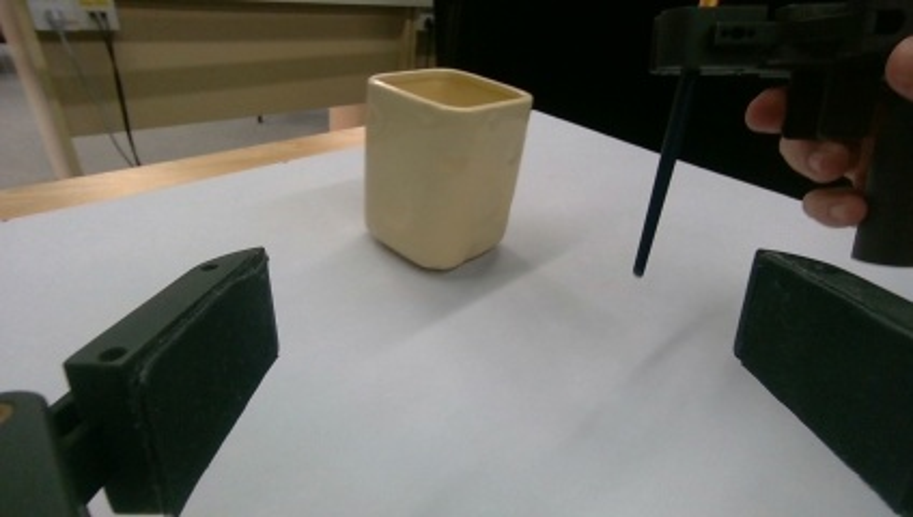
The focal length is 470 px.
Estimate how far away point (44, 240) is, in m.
0.29
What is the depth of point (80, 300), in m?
0.25
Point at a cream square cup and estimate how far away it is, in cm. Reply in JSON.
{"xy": [448, 117], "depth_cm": 25.2}
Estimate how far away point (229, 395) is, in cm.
7.7
